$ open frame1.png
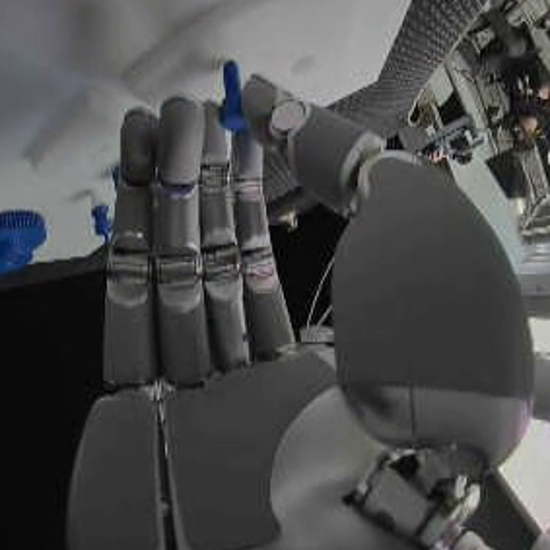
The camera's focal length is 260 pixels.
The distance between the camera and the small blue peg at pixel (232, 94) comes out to 3.8 in.
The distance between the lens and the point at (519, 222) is 99.5 in.
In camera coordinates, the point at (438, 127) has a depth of 46.4 in.
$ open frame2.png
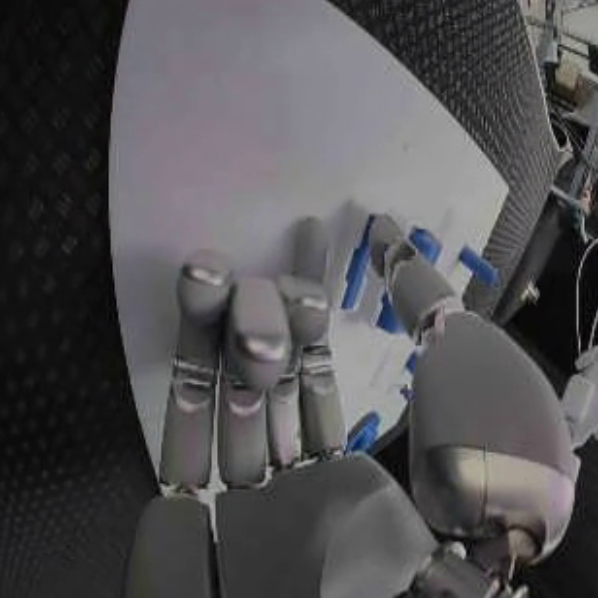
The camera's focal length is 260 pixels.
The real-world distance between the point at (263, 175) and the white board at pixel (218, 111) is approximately 1.1 in.
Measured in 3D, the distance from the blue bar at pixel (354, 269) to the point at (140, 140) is 4.6 in.
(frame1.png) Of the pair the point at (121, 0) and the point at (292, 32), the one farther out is the point at (292, 32).
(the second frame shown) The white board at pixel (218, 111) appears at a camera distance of 3.3 in.
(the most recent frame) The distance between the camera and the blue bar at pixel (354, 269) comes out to 5.9 in.
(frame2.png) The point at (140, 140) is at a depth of 2.9 in.
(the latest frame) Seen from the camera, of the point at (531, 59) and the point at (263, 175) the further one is the point at (531, 59).
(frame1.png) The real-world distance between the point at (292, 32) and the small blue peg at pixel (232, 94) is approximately 1.6 in.
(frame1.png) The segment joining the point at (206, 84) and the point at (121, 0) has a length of 2.4 in.
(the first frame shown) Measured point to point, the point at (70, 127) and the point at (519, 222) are 164.8 in apart.
